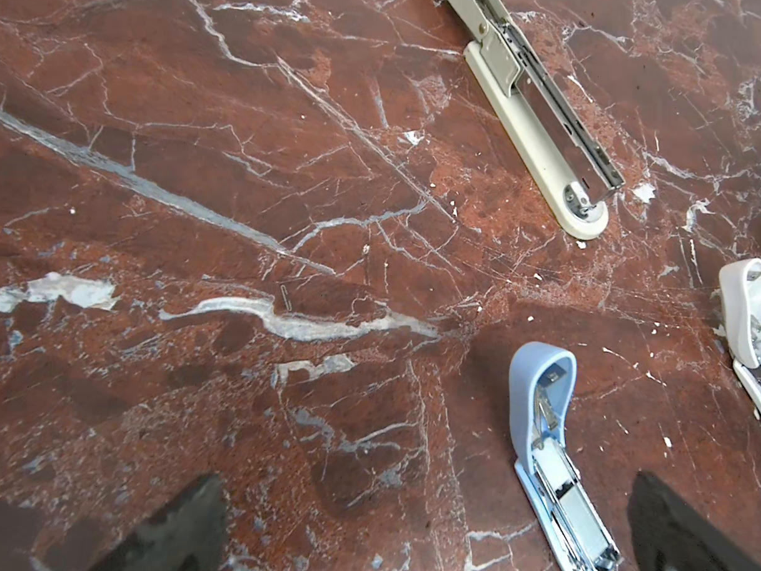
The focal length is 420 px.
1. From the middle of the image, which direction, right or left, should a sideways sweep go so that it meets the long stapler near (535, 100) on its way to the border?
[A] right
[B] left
[A]
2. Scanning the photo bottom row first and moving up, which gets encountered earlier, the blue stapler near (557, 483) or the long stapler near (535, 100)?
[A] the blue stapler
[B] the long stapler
[A]
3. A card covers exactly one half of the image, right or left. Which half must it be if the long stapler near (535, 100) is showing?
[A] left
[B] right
[A]
